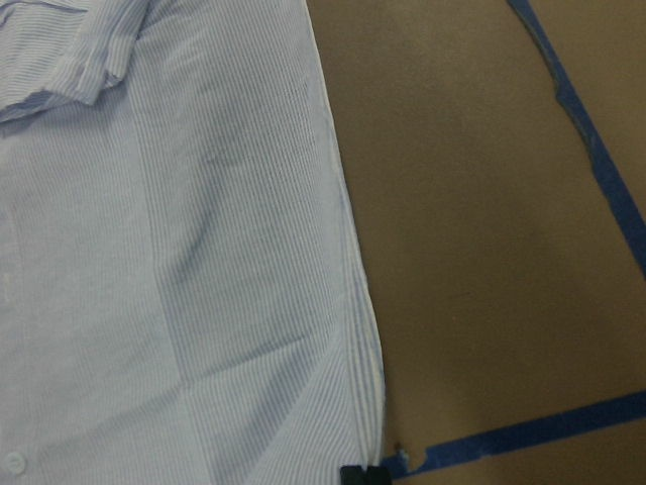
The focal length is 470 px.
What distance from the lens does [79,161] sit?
1.003 ft

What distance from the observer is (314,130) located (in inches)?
10.31

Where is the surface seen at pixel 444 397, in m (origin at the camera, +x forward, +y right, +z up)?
(0.213, 0.055, -0.072)

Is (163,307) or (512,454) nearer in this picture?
(512,454)

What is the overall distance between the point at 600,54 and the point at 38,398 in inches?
14.06

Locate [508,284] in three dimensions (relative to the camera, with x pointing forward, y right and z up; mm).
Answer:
(217, 85, -20)

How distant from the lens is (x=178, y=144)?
28.6cm

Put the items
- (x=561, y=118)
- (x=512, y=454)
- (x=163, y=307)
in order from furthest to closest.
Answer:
1. (x=163, y=307)
2. (x=561, y=118)
3. (x=512, y=454)

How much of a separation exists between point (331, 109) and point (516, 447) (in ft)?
0.63

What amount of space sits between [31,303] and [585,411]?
1.012ft

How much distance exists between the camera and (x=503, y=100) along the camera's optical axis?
23.7 cm

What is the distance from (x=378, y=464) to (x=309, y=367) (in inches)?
2.91

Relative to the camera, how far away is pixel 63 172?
0.31 metres

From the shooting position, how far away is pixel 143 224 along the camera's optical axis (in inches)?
11.02

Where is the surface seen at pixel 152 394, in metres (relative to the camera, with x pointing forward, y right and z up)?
(0.252, -0.093, -0.083)

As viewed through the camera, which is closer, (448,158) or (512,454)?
(512,454)

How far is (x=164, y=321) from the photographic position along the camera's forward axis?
260 millimetres

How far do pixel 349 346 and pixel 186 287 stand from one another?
4.12 inches

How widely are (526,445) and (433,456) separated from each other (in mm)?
40

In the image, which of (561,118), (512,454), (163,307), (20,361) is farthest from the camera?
(20,361)

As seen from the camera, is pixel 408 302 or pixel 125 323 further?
pixel 125 323

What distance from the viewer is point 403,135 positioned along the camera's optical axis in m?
0.25

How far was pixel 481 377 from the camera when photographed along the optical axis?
21.1cm
